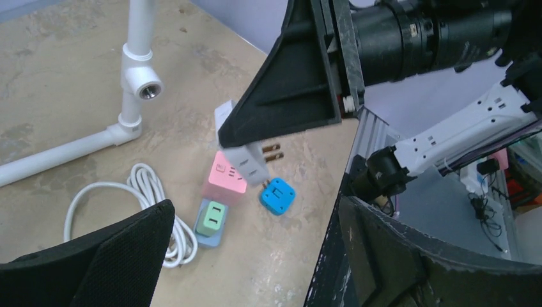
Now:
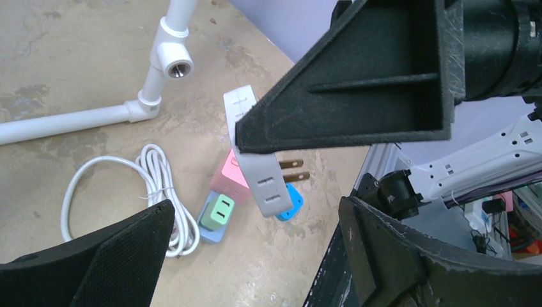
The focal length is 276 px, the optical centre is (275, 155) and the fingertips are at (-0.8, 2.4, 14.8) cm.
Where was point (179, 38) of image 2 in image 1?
[143, 61]
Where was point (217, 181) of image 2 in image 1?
[207, 189]
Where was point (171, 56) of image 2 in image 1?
[139, 80]
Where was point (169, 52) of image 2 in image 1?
[137, 77]
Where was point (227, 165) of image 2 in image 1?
[213, 173]
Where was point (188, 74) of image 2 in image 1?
[159, 93]
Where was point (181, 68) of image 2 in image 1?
[151, 90]
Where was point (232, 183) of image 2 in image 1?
[220, 189]
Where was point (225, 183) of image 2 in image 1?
[214, 190]
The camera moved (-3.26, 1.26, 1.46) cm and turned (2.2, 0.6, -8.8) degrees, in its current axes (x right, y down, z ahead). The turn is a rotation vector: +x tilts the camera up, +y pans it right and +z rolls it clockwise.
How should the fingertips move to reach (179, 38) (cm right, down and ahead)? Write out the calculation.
Match in image 1: (143, 61)
Lens distortion: small
With the camera's turn undone = (143, 61) rotated by (-2.2, -0.6, 8.8) degrees = (156, 53)
Shift in x = 156 - 179 = -23 px
Pixels from centre = 156 - 275 = -119 px
Depth = (focal length × move right - pixels from centre × move ahead) / shift = (276 × (-3.26) - (-119) × 1.46) / (-23) = (-899.76 - (-173.74)) / (-23) = -726.02 / (-23) = 31.6 cm
Right of the camera ≈ -11.1 cm
Down from the camera ≈ -13.6 cm
From the fingertips = (right, down, depth) - fingertips = (-11.1, -13.6, 31.6) - (-0.8, 2.4, 14.8) = (-10.3, -16.0, 16.8) cm
Between the fingers? no
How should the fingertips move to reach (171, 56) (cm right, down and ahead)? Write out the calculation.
Match in image 1: (139, 80)
Lens distortion: small
With the camera's turn undone = (139, 80) rotated by (-2.2, -0.6, 8.8) degrees = (149, 71)
Shift in x = 149 - 171 = -22 px
Pixels from centre = 149 - 275 = -126 px
Depth = (focal length × move right - pixels from centre × move ahead) / shift = (276 × (-3.26) - (-126) × 1.46) / (-22) = (-899.76 - (-183.96)) / (-22) = -715.8 / (-22) = 32.5 cm
Right of the camera ≈ -12.3 cm
Down from the camera ≈ -11.8 cm
From the fingertips = (right, down, depth) - fingertips = (-12.3, -11.8, 32.5) - (-0.8, 2.4, 14.8) = (-11.5, -14.2, 17.7) cm
Between the fingers? no
